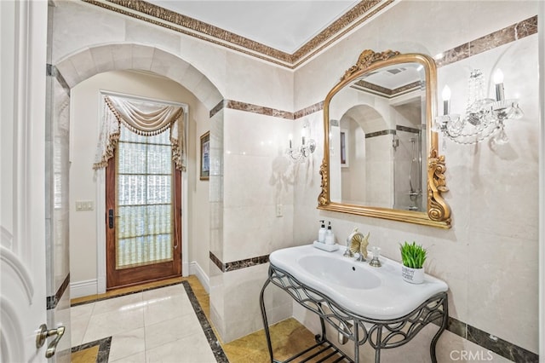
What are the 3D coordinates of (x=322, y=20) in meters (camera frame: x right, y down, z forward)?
(0.39, -1.25, 1.81)

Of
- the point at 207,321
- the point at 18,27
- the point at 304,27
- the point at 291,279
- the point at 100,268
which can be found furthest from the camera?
the point at 100,268

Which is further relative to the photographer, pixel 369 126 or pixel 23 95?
pixel 369 126

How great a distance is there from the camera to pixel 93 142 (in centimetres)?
277

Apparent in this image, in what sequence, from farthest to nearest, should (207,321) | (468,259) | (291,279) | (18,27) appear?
(207,321) → (291,279) → (468,259) → (18,27)

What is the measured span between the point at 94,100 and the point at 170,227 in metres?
1.81

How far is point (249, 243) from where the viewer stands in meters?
2.09

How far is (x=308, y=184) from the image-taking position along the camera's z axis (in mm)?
2191

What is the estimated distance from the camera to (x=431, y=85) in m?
1.28

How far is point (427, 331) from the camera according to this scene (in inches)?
50.8

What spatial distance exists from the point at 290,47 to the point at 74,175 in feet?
9.11

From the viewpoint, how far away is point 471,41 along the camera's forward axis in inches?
45.0

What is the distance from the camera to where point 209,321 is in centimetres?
226

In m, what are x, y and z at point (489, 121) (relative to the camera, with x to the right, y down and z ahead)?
(0.95, -0.26, 1.02)

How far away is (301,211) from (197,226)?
1.75 metres

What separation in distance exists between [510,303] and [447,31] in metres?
1.35

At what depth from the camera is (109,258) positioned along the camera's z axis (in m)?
2.88

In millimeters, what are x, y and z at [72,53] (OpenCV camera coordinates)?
(-1269, -814, 1481)

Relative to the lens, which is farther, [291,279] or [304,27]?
[304,27]

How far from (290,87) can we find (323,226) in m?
1.42

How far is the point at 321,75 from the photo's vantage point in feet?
6.73

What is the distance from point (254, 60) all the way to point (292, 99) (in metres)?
0.52
